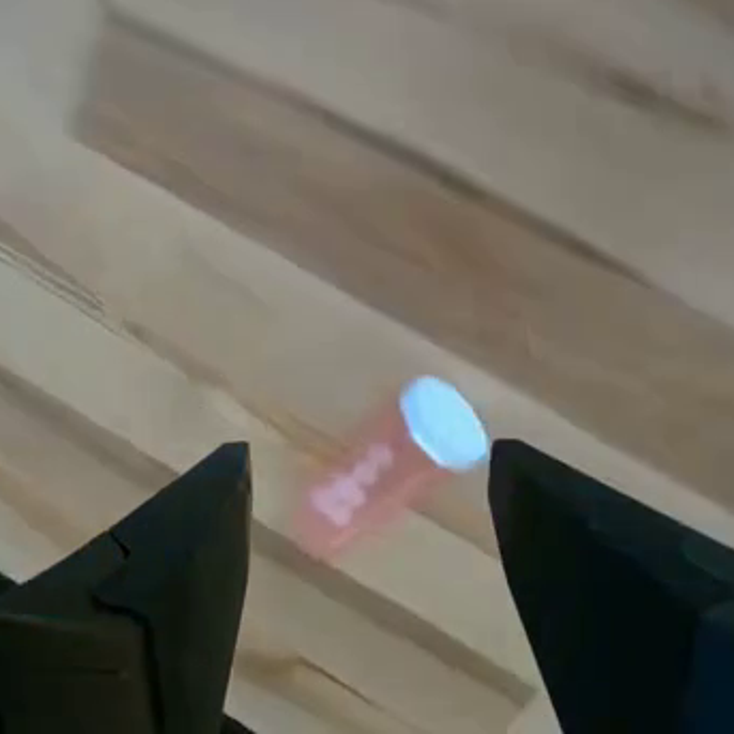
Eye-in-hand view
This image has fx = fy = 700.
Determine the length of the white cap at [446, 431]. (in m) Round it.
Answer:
It measures roughly 0.03 m.
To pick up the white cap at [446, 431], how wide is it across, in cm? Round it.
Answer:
Close to 2 cm.
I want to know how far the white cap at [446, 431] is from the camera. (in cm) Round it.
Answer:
The camera is 21 cm from the white cap at [446, 431].
